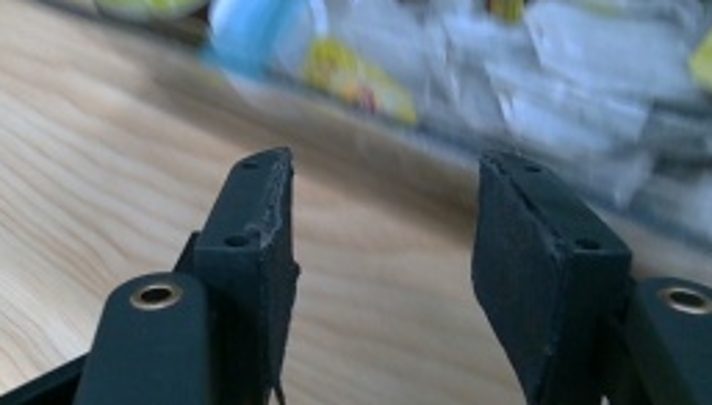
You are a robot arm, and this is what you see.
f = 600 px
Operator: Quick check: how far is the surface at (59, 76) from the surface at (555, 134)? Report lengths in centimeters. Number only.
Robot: 25.5
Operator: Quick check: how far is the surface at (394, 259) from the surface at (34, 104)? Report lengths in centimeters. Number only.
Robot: 20.0
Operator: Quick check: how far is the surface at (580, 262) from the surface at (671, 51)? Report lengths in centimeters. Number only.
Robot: 10.1
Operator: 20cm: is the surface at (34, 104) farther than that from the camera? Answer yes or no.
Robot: yes
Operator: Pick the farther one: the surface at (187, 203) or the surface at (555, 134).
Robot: surface at (187, 203)
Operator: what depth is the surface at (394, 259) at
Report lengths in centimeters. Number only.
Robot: 20.9
